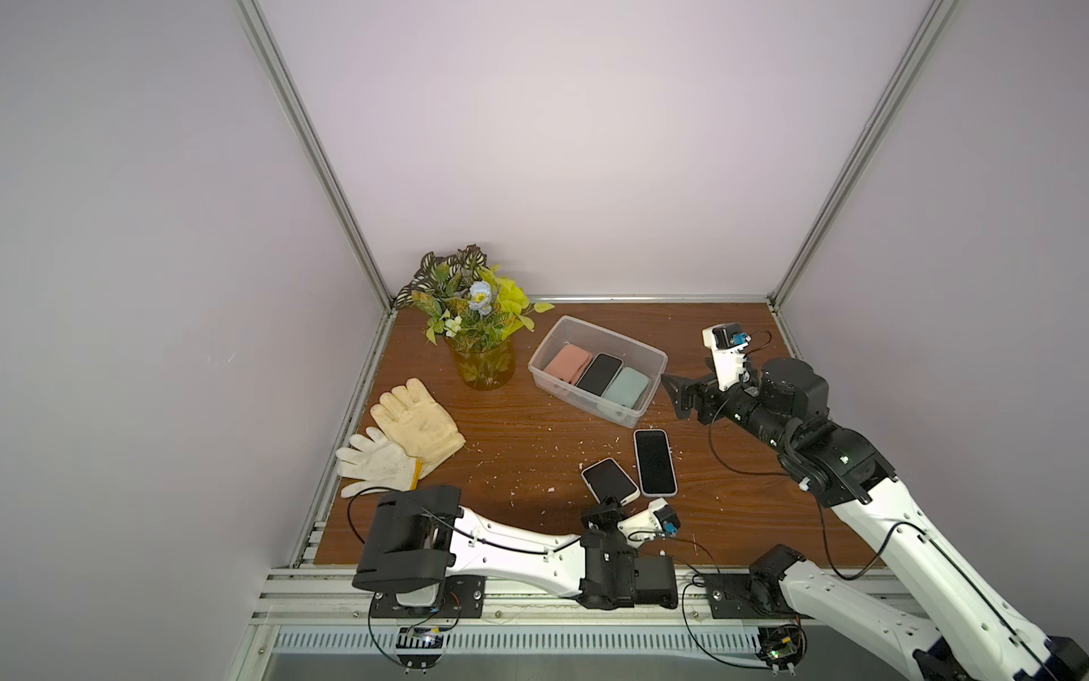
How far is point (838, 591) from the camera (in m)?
0.58
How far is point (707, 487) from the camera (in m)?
0.88
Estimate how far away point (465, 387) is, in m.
1.04
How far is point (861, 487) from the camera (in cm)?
44.1
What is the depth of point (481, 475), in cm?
90.5
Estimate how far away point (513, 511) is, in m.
0.85
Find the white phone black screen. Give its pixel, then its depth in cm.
(653, 452), 92.0 cm
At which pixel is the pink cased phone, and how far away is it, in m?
(569, 364), 1.066 m
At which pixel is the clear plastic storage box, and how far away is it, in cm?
(606, 374), 104.8 cm
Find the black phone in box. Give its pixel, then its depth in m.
(598, 378), 1.046 m
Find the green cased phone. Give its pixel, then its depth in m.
(628, 382), 1.036 m
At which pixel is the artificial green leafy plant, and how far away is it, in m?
(472, 306), 0.870 m
